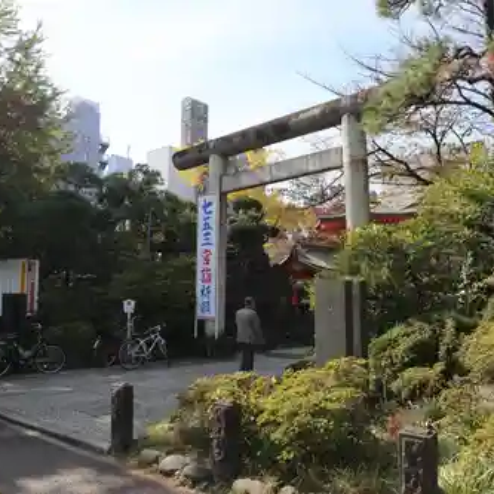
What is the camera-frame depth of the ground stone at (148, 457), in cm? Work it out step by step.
Edge pixels: (137, 456), (161, 456)
True size across the line of sight ~ 25.6 cm
Size in the image = 161 - 137 = 24 px
Focal length ~ 620 px
Depth = focal length * true size / size in the image = 620 * 25.6 / 24 = 661.3 cm
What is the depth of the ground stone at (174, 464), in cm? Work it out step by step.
Edge pixels: (160, 473), (186, 455)
True size across the line of sight ~ 31.9 cm
Size in the image = sqrt((186 - 160)**2 + (473 - 455)**2) = 32 px
Depth = focal length * true size / size in the image = 620 * 31.9 / 32 = 618.1 cm
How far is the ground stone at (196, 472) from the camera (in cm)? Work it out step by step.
Edge pixels: (178, 472), (210, 477)
True size across the line of sight ~ 32.1 cm
Size in the image = sqrt((210 - 178)**2 + (477 - 472)**2) = 32 px
Depth = focal length * true size / size in the image = 620 * 32.1 / 32 = 621.9 cm
